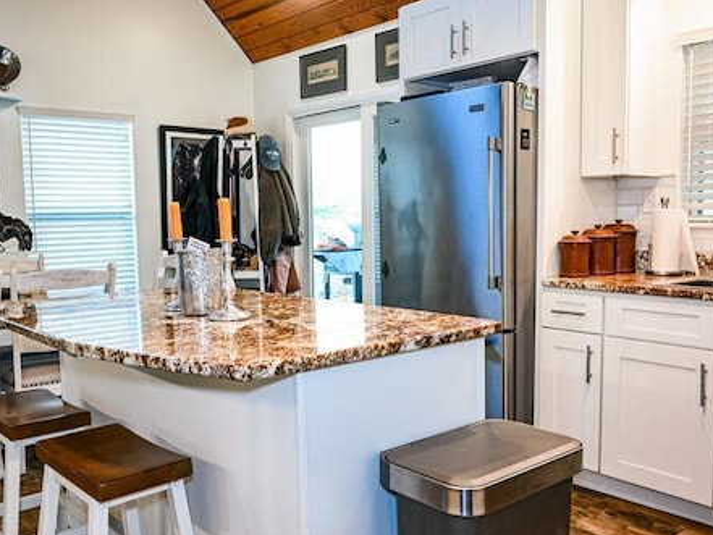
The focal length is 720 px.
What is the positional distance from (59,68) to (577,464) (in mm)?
4088

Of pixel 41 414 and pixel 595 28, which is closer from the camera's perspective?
pixel 41 414

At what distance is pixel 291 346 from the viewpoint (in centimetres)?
159

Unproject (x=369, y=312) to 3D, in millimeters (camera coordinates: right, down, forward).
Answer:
(38, 134, 2105)

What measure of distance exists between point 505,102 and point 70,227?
9.79ft

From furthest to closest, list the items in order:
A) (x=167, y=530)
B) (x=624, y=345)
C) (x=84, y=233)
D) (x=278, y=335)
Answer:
(x=84, y=233) → (x=624, y=345) → (x=167, y=530) → (x=278, y=335)

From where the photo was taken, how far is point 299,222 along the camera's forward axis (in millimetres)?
5050

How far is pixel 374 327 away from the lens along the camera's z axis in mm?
1838

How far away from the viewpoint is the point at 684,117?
10.7ft

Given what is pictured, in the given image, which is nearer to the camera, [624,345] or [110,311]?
[110,311]

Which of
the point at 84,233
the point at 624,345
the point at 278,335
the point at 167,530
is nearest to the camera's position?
the point at 278,335

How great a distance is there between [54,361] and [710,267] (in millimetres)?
3126

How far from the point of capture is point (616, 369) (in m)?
2.87

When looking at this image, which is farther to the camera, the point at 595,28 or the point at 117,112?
the point at 117,112

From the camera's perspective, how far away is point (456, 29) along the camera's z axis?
11.3ft

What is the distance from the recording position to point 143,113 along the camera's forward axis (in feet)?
16.0

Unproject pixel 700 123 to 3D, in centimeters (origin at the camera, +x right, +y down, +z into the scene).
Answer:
(154, -64, 321)

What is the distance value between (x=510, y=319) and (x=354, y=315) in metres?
1.28

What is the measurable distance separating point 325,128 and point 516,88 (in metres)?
2.18

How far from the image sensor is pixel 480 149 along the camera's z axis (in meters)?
3.12

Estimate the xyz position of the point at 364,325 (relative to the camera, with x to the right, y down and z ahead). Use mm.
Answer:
(21, 153, 1869)

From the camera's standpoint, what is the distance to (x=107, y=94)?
4.73m

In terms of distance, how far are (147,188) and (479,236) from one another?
2681mm
